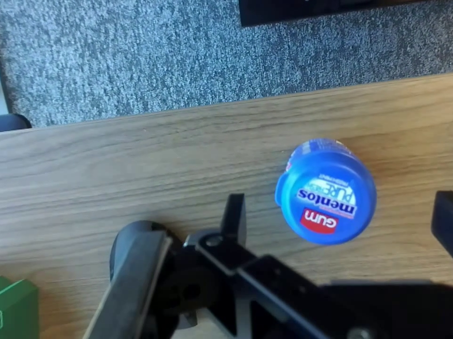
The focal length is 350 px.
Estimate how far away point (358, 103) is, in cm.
27.7
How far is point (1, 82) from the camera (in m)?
1.08
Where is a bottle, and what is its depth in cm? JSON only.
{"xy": [326, 203], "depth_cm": 19.0}
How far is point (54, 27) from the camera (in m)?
1.04
